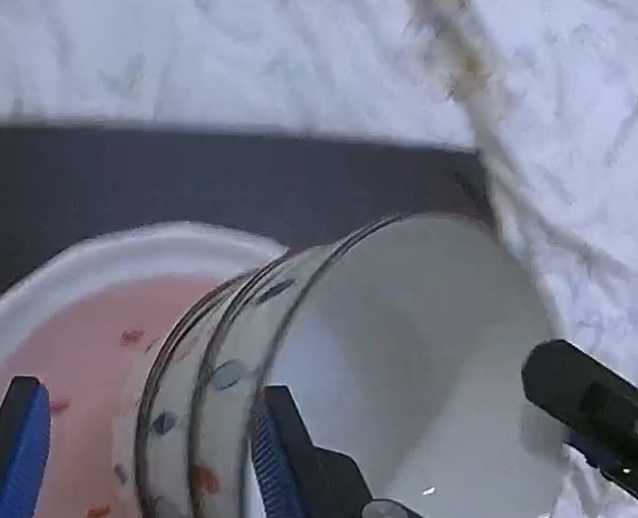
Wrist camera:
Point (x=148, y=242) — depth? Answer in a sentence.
From the lens, point (x=148, y=242) is about 19.7 centimetres away.
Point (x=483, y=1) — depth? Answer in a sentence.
From the lens, point (x=483, y=1) is about 44.5 centimetres away.
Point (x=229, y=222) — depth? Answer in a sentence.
From the lens, point (x=229, y=222) is about 27.5 centimetres away.
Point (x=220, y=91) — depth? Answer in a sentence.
From the lens, point (x=220, y=91) is about 29.2 centimetres away.
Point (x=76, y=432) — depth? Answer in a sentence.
From the lens, point (x=76, y=432) is about 19.0 centimetres away.
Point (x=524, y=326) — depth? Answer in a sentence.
From the lens, point (x=524, y=326) is about 17.4 centimetres away.
